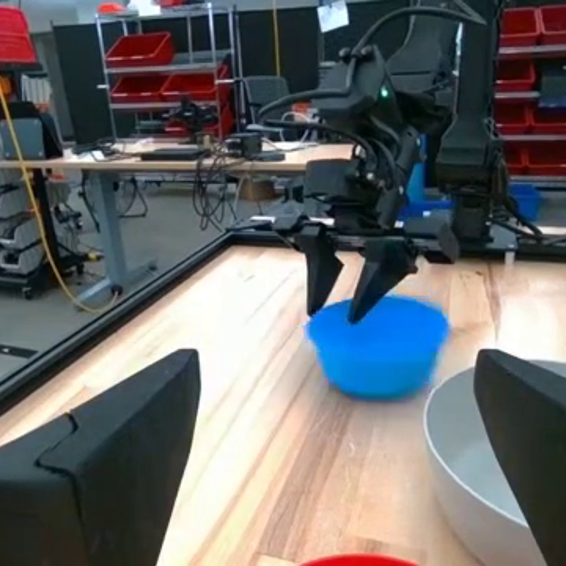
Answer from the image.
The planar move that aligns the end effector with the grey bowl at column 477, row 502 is 3.0 in to the right and 4.8 in down.
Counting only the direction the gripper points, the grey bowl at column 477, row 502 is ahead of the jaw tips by 3.7 in.
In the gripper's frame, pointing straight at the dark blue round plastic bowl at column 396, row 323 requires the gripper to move down.
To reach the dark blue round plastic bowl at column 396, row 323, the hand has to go right.
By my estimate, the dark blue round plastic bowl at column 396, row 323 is 18.3 in from the camera.
